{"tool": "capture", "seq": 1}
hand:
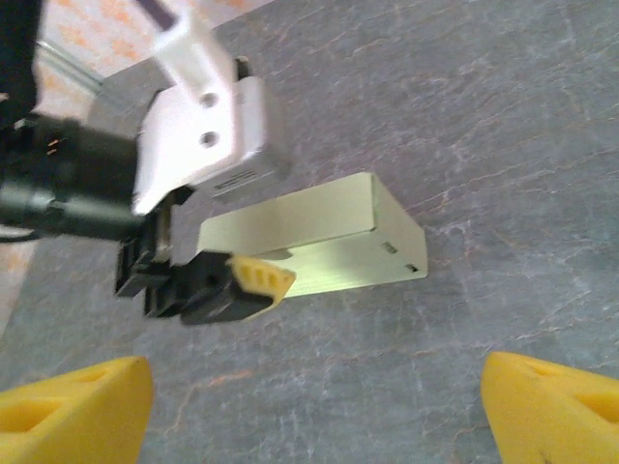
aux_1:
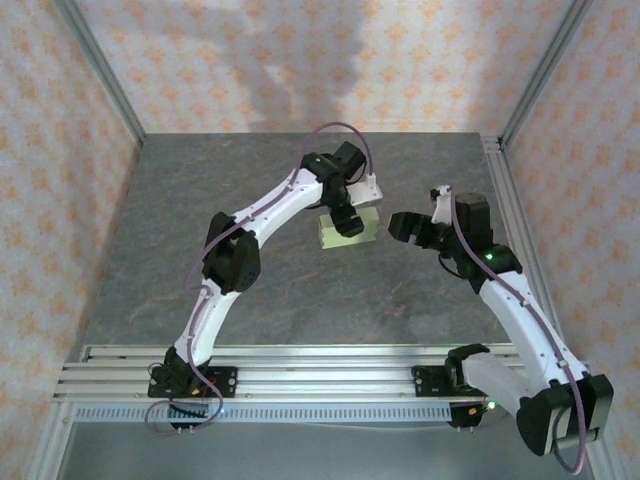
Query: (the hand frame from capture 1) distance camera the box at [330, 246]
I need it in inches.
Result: 10 inches.
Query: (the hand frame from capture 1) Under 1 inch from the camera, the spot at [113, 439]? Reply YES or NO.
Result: NO.
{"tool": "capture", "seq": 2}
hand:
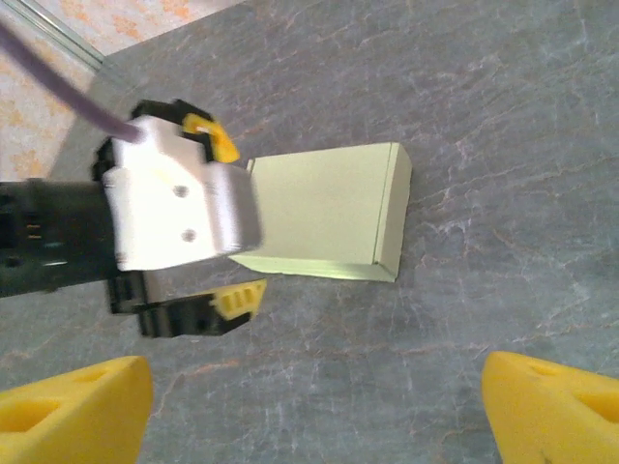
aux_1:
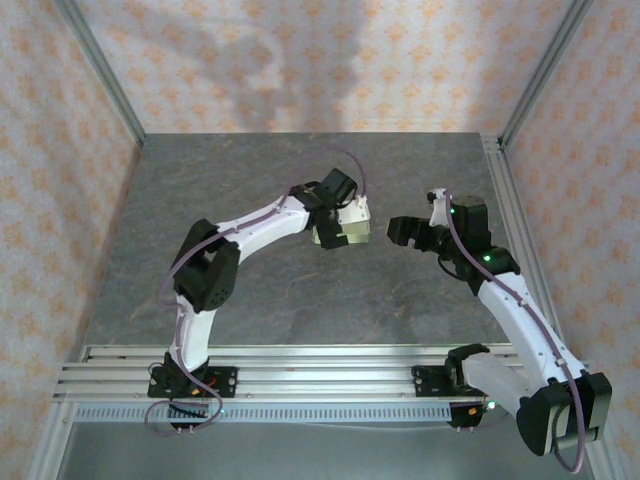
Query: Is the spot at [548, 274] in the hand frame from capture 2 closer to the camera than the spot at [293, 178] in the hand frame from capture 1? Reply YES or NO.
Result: YES.
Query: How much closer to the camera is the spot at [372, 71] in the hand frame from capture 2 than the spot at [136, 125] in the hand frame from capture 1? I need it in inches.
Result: 10 inches.
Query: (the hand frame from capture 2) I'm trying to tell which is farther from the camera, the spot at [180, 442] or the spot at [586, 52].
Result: The spot at [180, 442].
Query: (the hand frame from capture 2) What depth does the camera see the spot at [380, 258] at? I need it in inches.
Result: 11 inches.
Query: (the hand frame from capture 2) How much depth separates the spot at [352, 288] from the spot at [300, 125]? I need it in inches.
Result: 4 inches.
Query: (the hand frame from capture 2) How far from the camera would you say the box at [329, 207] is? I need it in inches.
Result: 12 inches.
